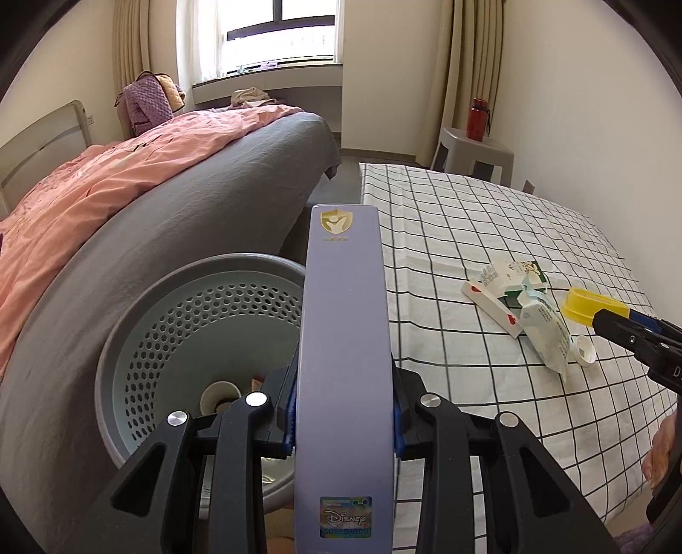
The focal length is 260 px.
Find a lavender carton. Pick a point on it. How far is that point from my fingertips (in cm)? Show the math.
Where the fingertips would meet: pixel (341, 359), depth ≈ 13.1 cm
Lavender carton: pixel (344, 341), depth ≈ 8.8 cm
Forward = object depth - fingertip depth = 8.8 - 13.1 = -4.3 cm
Right of the fingertips ≈ 0.1 cm
Down from the fingertips ≈ -1.8 cm
Total distance = √(forward² + right² + down²) = √((-4.3)² + 0.1² + (-1.8)²) = 4.7 cm
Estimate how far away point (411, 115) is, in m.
1.54
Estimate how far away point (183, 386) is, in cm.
30.2
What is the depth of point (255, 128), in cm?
67.7
